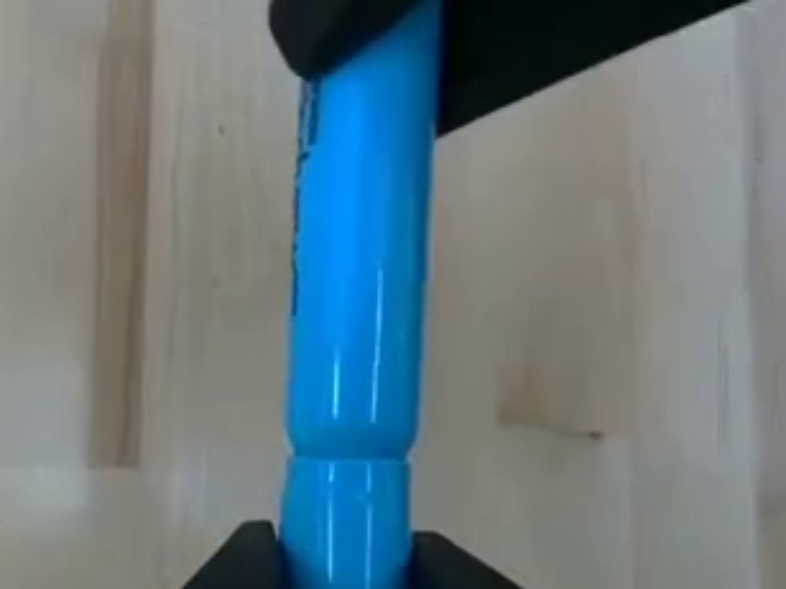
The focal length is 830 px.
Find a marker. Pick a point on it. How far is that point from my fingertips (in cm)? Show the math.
Where the fingertips would meet: pixel (354, 565), depth: about 11.0 cm
Marker: pixel (368, 105), depth: about 9.6 cm
Forward = object depth - fingertip depth = 9.6 - 11.0 = -1.4 cm
Right of the fingertips: about 0.0 cm
Down from the fingertips: about -5.6 cm
Total distance = sqrt(forward^2 + right^2 + down^2) = sqrt((-1.4)^2 + 0.0^2 + (-5.6)^2) = 5.8 cm
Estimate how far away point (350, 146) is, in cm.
9.6
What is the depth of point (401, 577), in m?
0.095
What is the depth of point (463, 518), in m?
0.196
